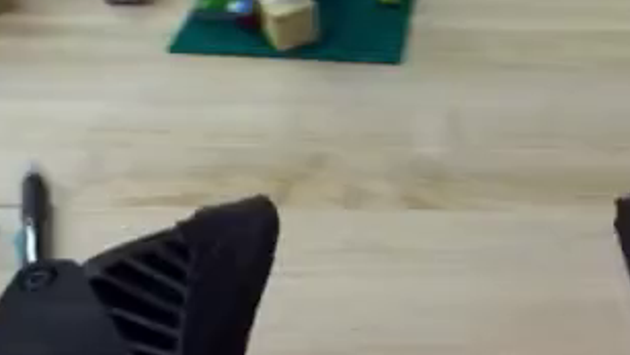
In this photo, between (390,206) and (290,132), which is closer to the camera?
(390,206)

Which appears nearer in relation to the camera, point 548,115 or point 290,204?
point 290,204

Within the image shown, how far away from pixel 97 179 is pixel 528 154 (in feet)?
0.801

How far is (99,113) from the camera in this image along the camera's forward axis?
49.1cm

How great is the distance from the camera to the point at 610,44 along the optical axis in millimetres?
496

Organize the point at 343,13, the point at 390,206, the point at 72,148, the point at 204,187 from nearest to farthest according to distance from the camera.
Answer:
the point at 390,206 < the point at 204,187 < the point at 72,148 < the point at 343,13

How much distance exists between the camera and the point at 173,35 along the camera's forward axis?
0.551m

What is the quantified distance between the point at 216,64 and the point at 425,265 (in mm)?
224

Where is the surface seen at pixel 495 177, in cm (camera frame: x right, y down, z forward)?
(10.1, 0.0, 41.3)

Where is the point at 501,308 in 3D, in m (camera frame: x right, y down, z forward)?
(0.088, 0.063, 0.349)

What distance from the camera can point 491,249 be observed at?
37.6 centimetres

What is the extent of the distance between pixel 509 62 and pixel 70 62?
295mm

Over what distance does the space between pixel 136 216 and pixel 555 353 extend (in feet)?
0.752

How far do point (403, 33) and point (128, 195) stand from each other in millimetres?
217

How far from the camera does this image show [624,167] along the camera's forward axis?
40.7 centimetres

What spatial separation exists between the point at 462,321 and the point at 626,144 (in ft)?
0.529

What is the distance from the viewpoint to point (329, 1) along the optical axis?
22.11 inches

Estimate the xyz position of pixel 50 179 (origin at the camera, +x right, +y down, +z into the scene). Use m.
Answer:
(-0.145, 0.001, 0.450)

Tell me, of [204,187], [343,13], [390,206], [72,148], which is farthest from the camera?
[343,13]

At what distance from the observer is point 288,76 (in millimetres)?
501

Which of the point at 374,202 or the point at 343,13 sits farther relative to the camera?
the point at 343,13

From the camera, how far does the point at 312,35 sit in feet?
1.686

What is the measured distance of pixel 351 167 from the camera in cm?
43.1
